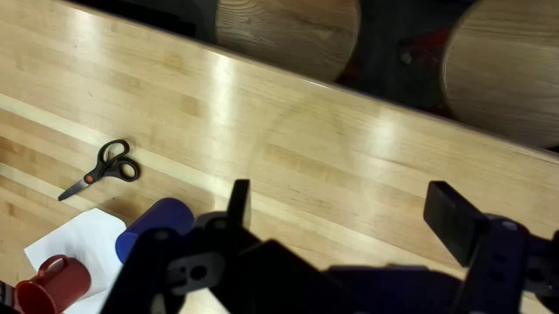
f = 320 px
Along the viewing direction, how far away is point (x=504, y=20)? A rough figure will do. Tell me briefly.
Estimated at 23 in.
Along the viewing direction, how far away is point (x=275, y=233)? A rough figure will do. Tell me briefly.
Estimated at 19 in.
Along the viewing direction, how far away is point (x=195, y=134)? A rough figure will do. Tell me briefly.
Estimated at 18 in.
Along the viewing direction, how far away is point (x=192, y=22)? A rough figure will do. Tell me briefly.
Estimated at 53 in.
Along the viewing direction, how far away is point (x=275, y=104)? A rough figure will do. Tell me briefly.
Estimated at 17 in.
